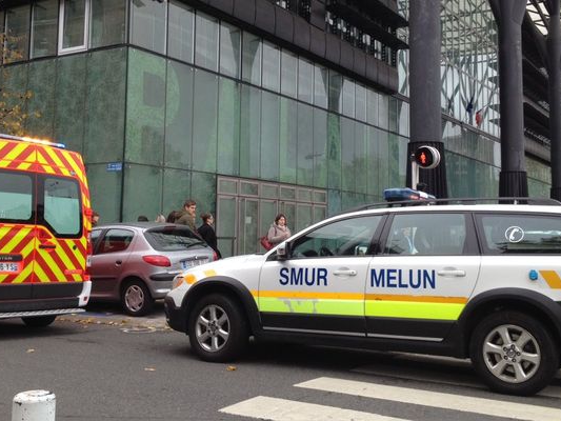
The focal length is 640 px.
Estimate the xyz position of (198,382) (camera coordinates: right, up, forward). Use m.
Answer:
(-0.74, -1.54, 5.77)

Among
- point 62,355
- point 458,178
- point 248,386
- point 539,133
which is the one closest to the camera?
point 248,386

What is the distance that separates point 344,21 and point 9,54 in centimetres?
1327

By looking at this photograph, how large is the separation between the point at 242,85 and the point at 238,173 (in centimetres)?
287

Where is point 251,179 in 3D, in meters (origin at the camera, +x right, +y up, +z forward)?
(-0.94, 0.99, 20.46)

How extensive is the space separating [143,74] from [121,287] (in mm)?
8325

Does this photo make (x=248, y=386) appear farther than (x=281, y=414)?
Yes

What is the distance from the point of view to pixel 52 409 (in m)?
2.97

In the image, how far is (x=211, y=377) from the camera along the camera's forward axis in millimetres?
5994

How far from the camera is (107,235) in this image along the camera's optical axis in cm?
1100

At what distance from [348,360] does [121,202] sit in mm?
10765

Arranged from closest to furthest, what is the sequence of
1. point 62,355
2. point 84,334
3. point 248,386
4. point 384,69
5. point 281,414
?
point 281,414, point 248,386, point 62,355, point 84,334, point 384,69

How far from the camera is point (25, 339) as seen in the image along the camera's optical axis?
819cm

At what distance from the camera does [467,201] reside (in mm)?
6051

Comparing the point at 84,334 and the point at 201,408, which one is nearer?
the point at 201,408

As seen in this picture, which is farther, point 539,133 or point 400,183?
point 539,133

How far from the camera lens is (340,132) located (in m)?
25.4

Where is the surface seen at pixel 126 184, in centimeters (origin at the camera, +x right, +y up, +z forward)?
(-395, 66, 1655)

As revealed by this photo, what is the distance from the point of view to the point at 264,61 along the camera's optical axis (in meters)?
21.5

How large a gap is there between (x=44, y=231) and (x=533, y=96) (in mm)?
58031

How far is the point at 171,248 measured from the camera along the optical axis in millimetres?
10571

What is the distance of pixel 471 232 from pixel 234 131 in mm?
14792

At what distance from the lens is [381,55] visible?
2907 centimetres
